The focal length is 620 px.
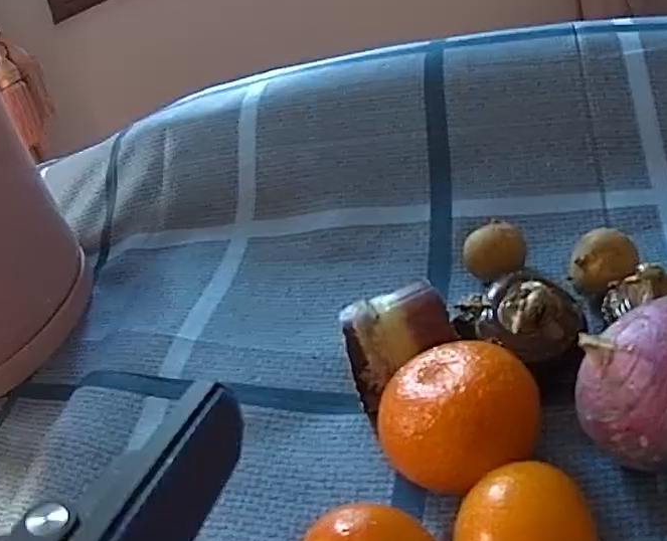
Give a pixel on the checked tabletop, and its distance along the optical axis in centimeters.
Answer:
(330, 148), 31.3 centimeters

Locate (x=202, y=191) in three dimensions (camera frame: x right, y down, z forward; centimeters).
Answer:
(-7.4, -4.2, 33.7)

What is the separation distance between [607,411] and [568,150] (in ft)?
0.542

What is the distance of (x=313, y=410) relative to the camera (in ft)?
0.720

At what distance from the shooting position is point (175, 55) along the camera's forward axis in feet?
3.590

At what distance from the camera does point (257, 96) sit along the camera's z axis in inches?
13.38

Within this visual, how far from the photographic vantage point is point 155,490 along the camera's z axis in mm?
89

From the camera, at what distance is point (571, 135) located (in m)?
0.273

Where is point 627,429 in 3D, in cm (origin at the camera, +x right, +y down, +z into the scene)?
(7.1, 4.2, 13.8)

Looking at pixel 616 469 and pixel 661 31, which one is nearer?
pixel 616 469

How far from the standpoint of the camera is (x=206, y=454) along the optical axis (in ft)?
0.348

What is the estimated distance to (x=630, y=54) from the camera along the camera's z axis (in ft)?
0.885

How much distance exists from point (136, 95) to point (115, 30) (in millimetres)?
125

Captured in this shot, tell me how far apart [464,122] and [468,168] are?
0.083 ft

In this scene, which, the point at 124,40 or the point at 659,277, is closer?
the point at 659,277

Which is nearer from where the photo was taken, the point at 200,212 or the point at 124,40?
the point at 200,212

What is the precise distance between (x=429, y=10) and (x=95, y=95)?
0.945 meters

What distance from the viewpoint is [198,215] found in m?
0.334
